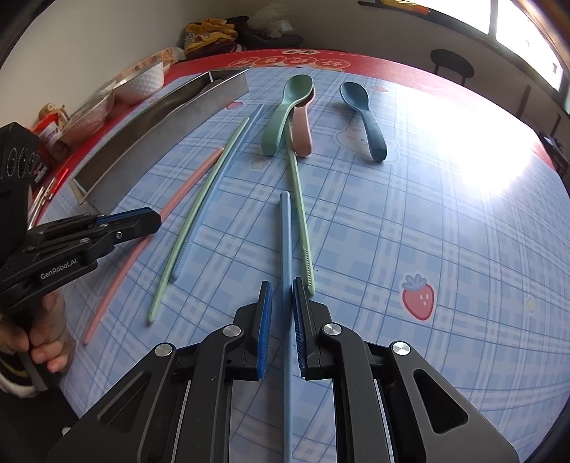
**How far from the camera would you say pixel column 328, row 418 is? No need to be exact. Write numbers in words.**
nine centimetres

**What's the depth to pixel column 267, row 393? No need to be exact. Write numbers in words.**
ten centimetres

**distance camera pixel column 195, row 318
No need to be exact. Write numbers in words.**
twelve centimetres

**What's the z-distance of pixel column 156, row 134 from the camera? No need to be exact. Write numbers in words.**
nineteen centimetres

